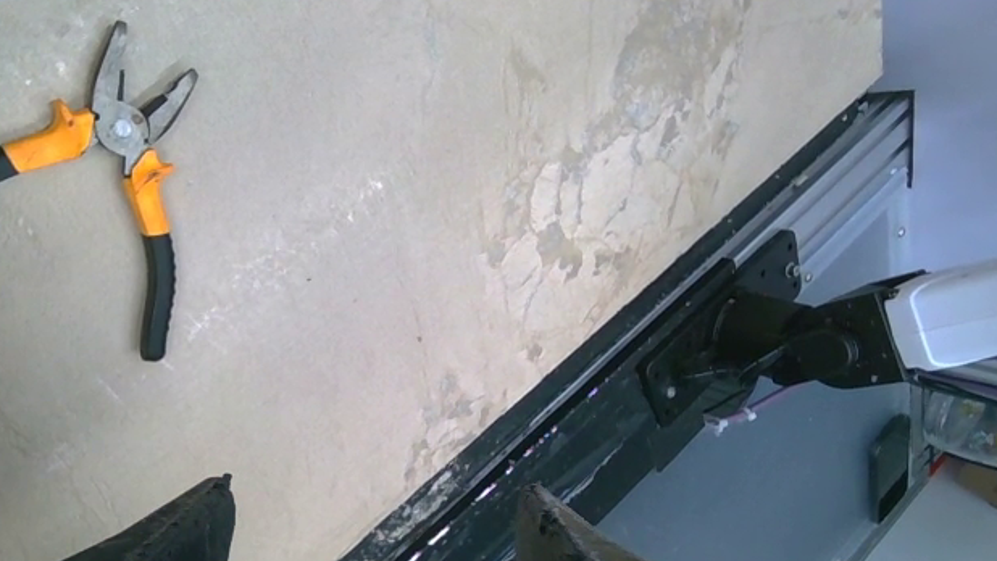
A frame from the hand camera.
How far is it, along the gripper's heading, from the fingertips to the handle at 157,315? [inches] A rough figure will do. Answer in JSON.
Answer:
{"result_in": 6}
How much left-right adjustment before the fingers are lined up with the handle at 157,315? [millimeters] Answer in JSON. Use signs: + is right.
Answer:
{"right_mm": -109}
